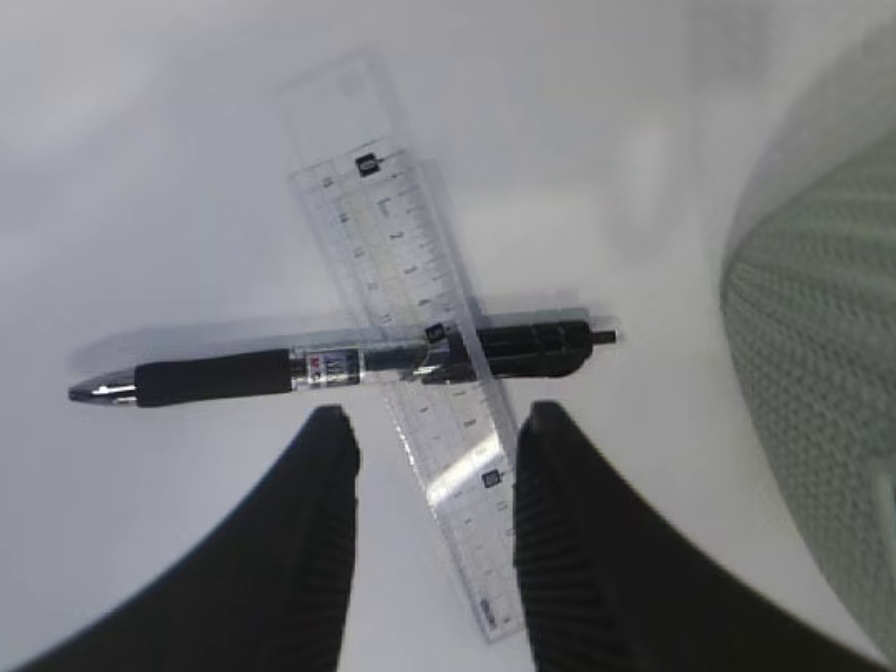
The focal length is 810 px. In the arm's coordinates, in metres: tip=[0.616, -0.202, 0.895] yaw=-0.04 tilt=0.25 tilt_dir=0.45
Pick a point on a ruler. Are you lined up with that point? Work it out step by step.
Ruler: at (364, 196)
Spot straight below the gripper: (344, 249)
Error right in the picture ≈ 0.005 m
Error up in the picture ≈ 0.013 m
Picture right, in the arm's axes = (cos(yaw), sin(yaw)) = (cos(-0.04), sin(-0.04)) = (0.999, -0.040)
Picture up, in the arm's axes = (-sin(yaw), cos(yaw)) = (0.040, 0.999)
Move = error right × picture right + error up × picture up = 0.005 × (0.999, -0.040) + 0.013 × (0.040, 0.999) = (0.006, 0.013) m
Target = tip + move = (0.616, -0.202) + (0.006, 0.013) = (0.622, -0.189) m
Length of the move = √(0.006² + 0.013²) = 0.014 m
Lined up (within 0.02 m)? 0.014 < 0.02, so yes
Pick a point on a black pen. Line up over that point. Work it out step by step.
Black pen: at (556, 347)
Spot straight below the gripper: (344, 249)
Error right in the picture ≈ 0.060 m
Error up in the picture ≈ -0.034 m
Picture right, in the arm's axes = (cos(yaw), sin(yaw)) = (cos(-0.04), sin(-0.04)) = (0.999, -0.040)
Picture up, in the arm's axes = (-sin(yaw), cos(yaw)) = (0.040, 0.999)
Move = error right × picture right + error up × picture up = 0.060 × (0.999, -0.040) + (-0.034) × (0.040, 0.999) = (0.059, -0.036) m
Target = tip + move = (0.616, -0.202) + (0.059, -0.036) = (0.675, -0.238) m
Length of the move = √(0.059² + (-0.036)²) = 0.069 m
Already lined up (within 0.02 m)? 0.069 ≥ 0.02, so no
